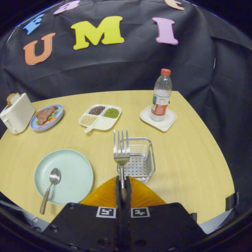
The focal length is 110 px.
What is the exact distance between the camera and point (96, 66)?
0.651m

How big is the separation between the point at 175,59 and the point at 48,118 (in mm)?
883

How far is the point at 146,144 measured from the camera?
1.142ft

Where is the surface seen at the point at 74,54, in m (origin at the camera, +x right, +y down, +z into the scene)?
(-0.355, -0.568, 0.555)

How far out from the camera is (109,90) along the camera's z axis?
31.30 inches

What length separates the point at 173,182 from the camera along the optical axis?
0.239 meters

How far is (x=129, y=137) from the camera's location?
14.91 inches

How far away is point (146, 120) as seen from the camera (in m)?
0.427

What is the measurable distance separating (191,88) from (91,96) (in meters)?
0.729

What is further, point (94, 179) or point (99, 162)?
point (99, 162)

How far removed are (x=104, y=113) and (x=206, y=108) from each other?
816 mm

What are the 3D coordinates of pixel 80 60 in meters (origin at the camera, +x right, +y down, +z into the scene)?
(-0.317, -0.519, 0.600)

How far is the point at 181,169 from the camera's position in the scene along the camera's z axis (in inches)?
10.52

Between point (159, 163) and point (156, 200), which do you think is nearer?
point (156, 200)

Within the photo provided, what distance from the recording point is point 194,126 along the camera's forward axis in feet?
1.333

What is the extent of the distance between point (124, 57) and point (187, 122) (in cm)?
60.0

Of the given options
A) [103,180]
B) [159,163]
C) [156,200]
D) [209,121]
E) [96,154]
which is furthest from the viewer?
[209,121]

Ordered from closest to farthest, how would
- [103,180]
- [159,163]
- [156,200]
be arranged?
[156,200] < [103,180] < [159,163]

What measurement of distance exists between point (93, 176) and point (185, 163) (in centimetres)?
26.2

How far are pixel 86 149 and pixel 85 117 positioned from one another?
17.7 centimetres

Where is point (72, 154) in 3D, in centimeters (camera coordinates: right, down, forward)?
(-16.2, 9.9, 30.3)

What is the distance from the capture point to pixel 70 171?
26.7cm

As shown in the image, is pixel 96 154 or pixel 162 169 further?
pixel 96 154
